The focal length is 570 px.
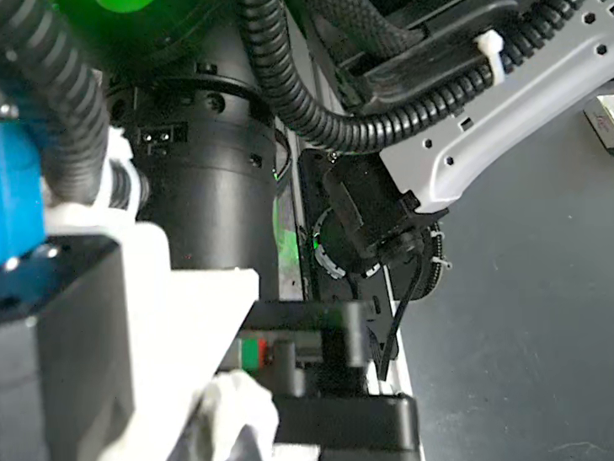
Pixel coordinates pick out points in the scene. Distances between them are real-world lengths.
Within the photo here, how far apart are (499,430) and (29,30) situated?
0.57 metres

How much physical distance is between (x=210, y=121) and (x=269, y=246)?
3.6 cm

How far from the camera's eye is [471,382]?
1.878 feet

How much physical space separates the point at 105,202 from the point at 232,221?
6.0 centimetres

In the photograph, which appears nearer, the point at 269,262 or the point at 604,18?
the point at 269,262

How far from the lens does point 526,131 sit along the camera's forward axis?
0.39m

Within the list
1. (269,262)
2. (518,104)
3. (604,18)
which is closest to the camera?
(269,262)

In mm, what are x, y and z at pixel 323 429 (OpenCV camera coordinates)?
(2, 39, 132)

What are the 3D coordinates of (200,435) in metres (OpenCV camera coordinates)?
(-0.017, 0.028, 0.090)

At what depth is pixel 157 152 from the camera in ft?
0.48

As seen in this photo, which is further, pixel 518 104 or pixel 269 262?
pixel 518 104

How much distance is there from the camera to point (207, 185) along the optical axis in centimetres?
14.7

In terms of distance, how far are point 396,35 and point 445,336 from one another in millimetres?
469

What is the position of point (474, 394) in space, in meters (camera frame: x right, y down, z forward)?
(0.144, 0.132, 0.568)

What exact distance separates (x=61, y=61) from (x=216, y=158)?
0.284 ft

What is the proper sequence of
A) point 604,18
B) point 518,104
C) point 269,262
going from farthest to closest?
point 518,104
point 604,18
point 269,262

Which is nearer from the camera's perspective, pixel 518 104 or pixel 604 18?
pixel 604 18

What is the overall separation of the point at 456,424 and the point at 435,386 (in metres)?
0.03

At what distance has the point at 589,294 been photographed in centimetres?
66.0

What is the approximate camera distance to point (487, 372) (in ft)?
1.91

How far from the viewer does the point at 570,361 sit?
619 millimetres

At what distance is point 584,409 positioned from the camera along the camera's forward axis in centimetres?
60.4

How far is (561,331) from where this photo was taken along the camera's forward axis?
629 mm
